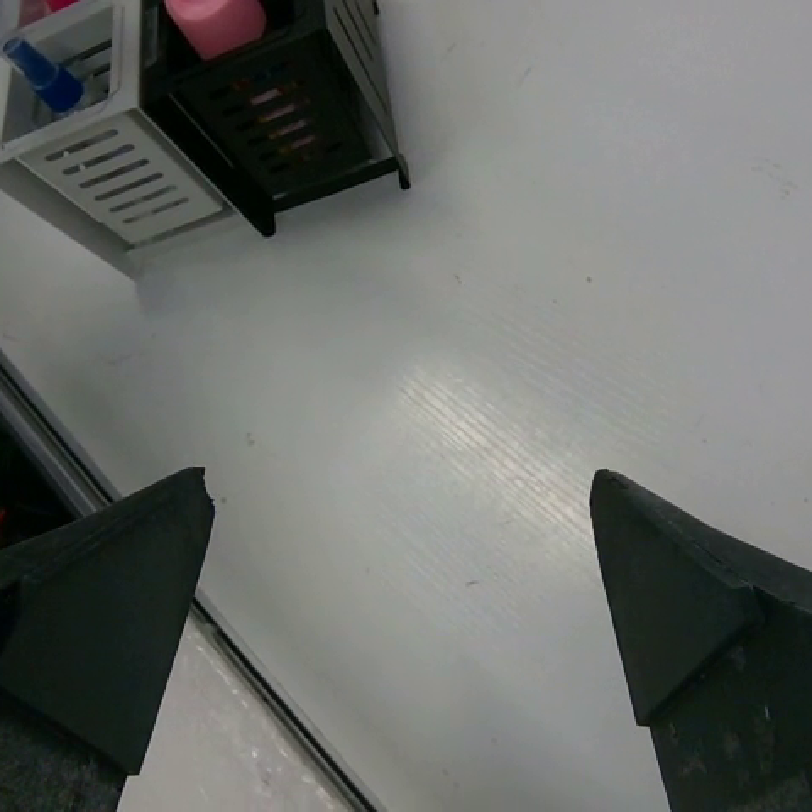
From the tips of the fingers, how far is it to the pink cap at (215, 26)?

11.5 inches

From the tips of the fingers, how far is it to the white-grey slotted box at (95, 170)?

13.3 inches

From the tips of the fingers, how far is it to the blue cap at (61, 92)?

14.3 inches

